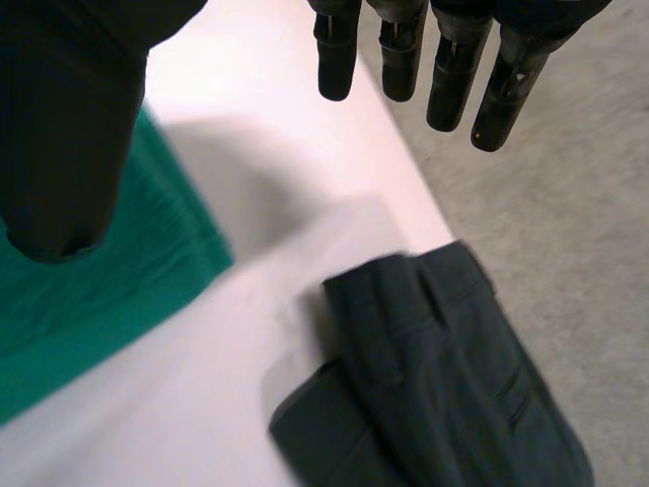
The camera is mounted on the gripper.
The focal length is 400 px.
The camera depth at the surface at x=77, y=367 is 5.1 in.
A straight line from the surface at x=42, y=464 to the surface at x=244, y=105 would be 8.5 in long.
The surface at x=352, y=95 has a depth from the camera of 17.2 in.
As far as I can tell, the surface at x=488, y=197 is 20.6 in from the camera.
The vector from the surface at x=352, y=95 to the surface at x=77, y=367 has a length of 15.1 in.
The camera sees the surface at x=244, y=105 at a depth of 10.3 in.
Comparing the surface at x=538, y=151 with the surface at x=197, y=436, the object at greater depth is the surface at x=538, y=151.
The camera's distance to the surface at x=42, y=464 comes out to 4.5 in.
